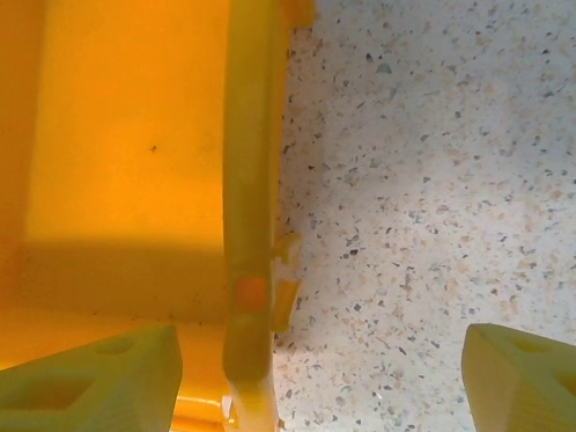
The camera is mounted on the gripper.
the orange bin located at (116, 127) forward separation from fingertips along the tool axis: 0.10 meters.
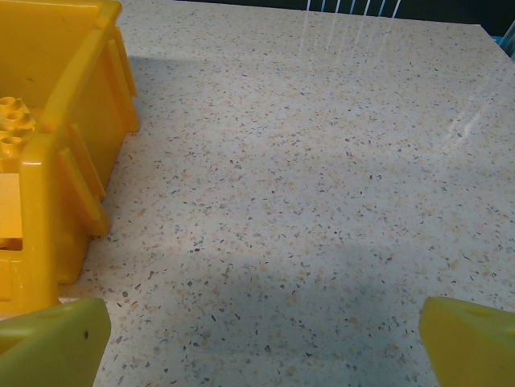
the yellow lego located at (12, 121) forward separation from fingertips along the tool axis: 0.10 meters.
